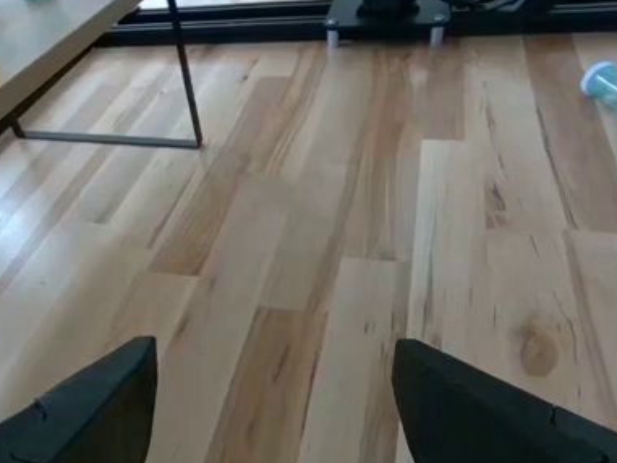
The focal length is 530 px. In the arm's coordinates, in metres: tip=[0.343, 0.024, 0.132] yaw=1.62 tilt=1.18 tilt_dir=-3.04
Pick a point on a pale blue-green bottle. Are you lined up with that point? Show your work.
Pale blue-green bottle: at (611, 84)
Going straight down, the gripper lands: below the picture
Error right in the picture ≈ 0.271 m
Error up in the picture ≈ 0.333 m
Picture right, in the arm's axes = (cos(yaw), sin(yaw)) = (cos(1.62), sin(1.62)) = (-0.049, 0.999)
Picture up, in the arm's axes = (-sin(yaw), cos(yaw)) = (-0.999, -0.049)
Move = error right × picture right + error up × picture up = 0.271 × (-0.049, 0.999) + 0.333 × (-0.999, -0.049) = (-0.346, 0.254) m
Goal = tip + move = (0.343, 0.024) + (-0.346, 0.254) = (-0.003, 0.278) m
Length of the move = √((-0.346)² + 0.254²) = 0.429 m
Lined up (within 0.02 m)? 0.429 ≥ 0.02, so no
